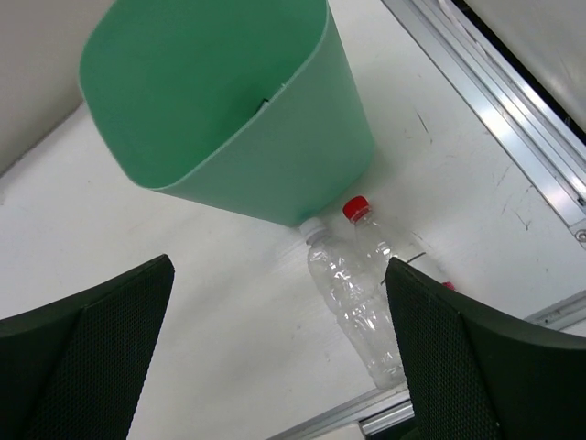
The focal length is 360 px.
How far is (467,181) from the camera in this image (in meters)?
0.425

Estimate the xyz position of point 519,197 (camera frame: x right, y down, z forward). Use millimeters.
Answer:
(256, -32, 402)

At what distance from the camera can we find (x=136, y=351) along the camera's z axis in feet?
0.390

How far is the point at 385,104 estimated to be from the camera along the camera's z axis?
480mm

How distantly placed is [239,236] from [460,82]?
361mm

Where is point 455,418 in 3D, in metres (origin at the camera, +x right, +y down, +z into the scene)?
(0.039, 0.047, 0.086)

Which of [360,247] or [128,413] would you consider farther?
[360,247]

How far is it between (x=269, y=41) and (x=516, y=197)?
345 mm

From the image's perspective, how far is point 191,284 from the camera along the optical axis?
1.809 feet

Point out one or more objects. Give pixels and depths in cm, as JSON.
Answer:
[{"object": "aluminium rail", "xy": [513, 119], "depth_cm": 42.0}]

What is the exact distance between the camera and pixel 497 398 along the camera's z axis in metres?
0.067

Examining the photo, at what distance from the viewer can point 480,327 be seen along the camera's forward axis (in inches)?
3.07

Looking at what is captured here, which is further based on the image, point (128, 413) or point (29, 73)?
point (29, 73)

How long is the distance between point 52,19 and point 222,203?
538 mm

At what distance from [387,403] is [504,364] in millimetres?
407

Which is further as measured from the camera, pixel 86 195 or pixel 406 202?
pixel 86 195

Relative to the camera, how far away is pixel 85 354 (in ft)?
0.295

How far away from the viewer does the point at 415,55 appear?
0.475 m
